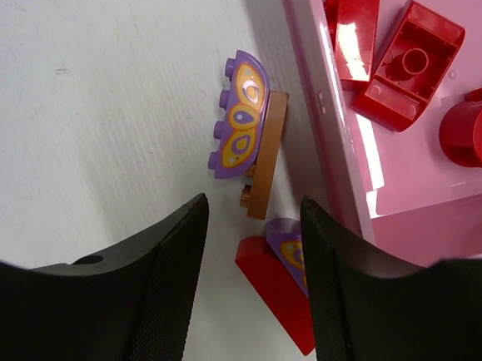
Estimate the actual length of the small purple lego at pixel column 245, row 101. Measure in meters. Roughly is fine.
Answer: around 0.06 m
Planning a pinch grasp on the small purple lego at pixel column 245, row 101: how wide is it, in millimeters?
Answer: roughly 18 mm
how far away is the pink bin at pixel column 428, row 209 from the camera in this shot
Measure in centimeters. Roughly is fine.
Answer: Looks like 18 cm.
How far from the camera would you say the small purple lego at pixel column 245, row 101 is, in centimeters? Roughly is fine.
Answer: 15 cm or so.
